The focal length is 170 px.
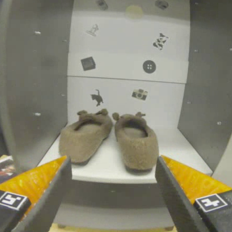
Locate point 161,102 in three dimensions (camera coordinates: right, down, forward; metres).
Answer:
(0.131, -0.042, 0.477)

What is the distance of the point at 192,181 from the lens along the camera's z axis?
0.108 metres

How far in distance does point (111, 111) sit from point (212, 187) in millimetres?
408

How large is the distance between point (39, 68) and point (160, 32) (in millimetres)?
336

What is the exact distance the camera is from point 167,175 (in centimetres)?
12.6

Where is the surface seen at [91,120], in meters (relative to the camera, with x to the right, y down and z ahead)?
(-0.055, 0.013, 0.375)

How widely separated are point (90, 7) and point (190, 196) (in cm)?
50.5

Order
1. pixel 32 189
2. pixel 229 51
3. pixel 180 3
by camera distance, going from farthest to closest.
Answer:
1. pixel 180 3
2. pixel 229 51
3. pixel 32 189

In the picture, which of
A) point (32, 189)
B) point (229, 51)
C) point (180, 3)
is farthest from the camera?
point (180, 3)

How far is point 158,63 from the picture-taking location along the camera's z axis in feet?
1.423

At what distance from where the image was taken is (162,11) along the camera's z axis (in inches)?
14.77

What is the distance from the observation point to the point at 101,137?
34.1cm

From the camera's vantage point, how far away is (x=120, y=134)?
310 mm

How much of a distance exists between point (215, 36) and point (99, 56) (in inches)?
11.86

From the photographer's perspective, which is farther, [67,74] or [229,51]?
[67,74]

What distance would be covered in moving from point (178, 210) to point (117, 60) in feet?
1.388

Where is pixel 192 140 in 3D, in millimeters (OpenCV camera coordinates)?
(193, 77, 398)

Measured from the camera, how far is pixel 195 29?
1.181 ft

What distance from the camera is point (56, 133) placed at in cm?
38.8

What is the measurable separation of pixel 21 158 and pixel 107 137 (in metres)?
0.232

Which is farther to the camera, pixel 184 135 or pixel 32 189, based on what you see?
pixel 184 135

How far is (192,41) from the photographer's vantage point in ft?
1.284
